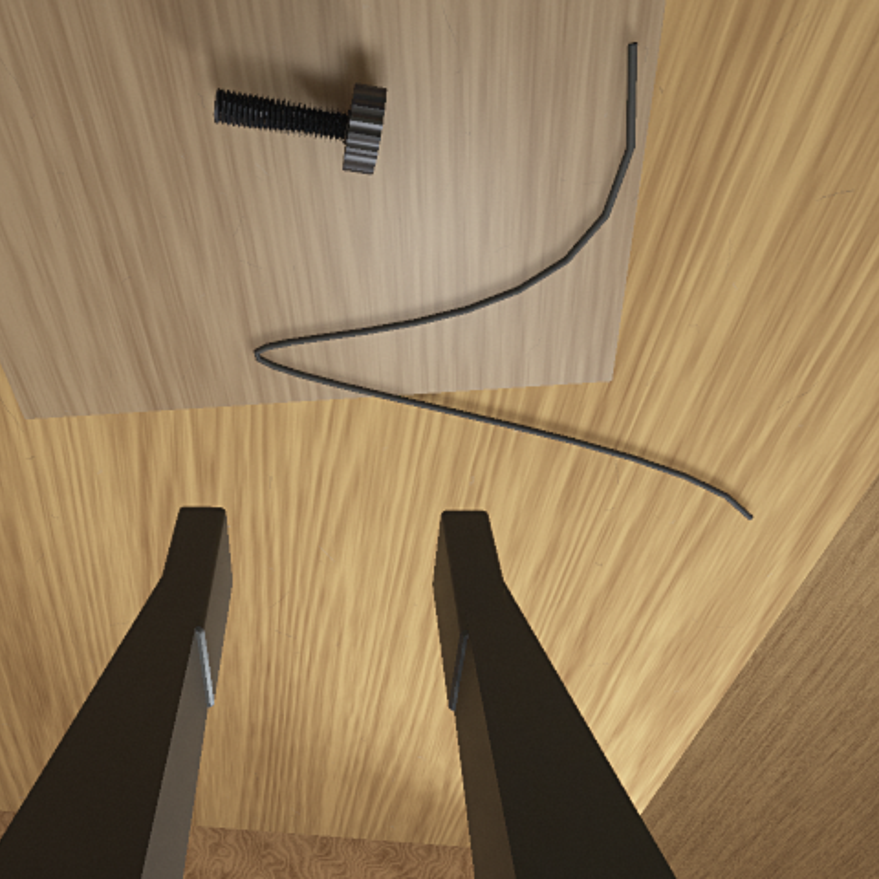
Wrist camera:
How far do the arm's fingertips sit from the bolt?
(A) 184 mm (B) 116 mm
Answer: A
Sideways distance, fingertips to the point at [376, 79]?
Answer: Right: 14 mm.
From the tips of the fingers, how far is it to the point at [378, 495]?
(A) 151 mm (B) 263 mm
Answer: B
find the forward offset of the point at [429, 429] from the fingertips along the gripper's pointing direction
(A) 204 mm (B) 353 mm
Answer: A
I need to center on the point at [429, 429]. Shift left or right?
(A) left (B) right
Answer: B
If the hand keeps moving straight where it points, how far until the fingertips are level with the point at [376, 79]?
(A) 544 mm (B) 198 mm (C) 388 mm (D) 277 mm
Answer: B
